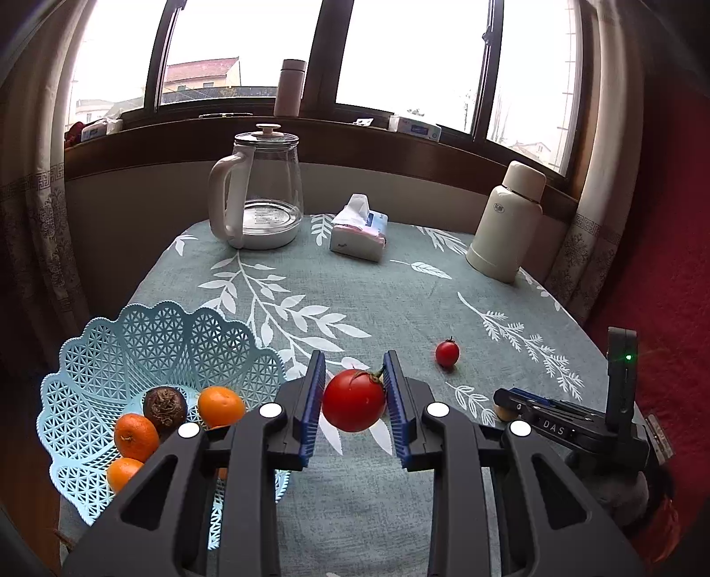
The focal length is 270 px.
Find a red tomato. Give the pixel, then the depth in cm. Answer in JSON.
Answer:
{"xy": [353, 402], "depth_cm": 10.0}

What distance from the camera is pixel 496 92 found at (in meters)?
0.669

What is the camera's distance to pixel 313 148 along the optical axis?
2.020ft

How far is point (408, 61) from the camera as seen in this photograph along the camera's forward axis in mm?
623

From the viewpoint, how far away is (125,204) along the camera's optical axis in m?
0.558

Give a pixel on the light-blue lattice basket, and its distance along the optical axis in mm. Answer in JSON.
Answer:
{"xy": [169, 320], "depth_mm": 219}

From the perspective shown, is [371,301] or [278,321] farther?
[371,301]

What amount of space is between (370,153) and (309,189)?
0.186 m

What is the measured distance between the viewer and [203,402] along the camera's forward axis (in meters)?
0.173

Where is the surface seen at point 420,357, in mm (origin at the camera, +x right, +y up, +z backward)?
(79, -77, -306)

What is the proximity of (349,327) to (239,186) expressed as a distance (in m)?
0.265

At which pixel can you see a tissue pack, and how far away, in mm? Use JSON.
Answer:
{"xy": [360, 231], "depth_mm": 452}

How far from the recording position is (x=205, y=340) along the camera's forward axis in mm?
229

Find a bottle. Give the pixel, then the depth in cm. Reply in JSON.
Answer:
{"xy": [289, 87], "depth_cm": 51.8}

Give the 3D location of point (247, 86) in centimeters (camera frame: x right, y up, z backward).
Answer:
(-31.1, 60.6, -59.7)

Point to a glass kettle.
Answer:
(260, 195)

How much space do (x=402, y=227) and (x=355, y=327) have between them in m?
0.369

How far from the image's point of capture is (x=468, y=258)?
56.3 cm

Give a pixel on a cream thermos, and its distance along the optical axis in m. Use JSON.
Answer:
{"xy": [506, 222], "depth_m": 0.463}

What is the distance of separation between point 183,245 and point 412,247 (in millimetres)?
438

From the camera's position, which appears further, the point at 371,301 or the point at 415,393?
the point at 371,301

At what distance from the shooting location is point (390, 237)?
0.573m

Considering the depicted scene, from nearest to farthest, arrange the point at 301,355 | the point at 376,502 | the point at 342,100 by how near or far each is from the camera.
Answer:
the point at 376,502
the point at 301,355
the point at 342,100
